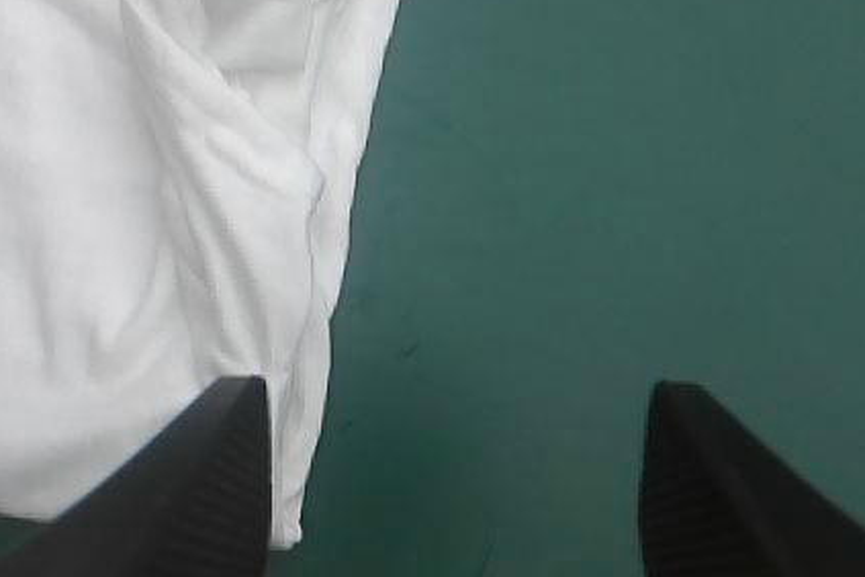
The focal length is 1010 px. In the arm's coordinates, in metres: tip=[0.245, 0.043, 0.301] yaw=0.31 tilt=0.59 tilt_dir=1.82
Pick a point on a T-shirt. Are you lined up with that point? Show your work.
T-shirt: at (23, 152)
Going straight down, the gripper lands at: (415, 432)
Offset right in the image ≈ -0.133 m
Offset up in the image ≈ 0.088 m
Image right, in the arm's axes = (cos(yaw), sin(yaw)) = (cos(0.31), sin(0.31)) = (0.952, 0.305)
Image up, in the arm's axes = (-sin(yaw), cos(yaw)) = (-0.305, 0.952)
Move = offset right × image right + offset up × image up = -0.133 × (0.952, 0.305) + 0.088 × (-0.305, 0.952) = (-0.153, 0.043) m
Goal = tip + move = (0.245, 0.043) + (-0.153, 0.043) = (0.092, 0.086) m
Distance to move = √((-0.153)² + 0.043²) = 0.159 m
Lined up (within 0.02 m)? 0.159 ≥ 0.02, so no
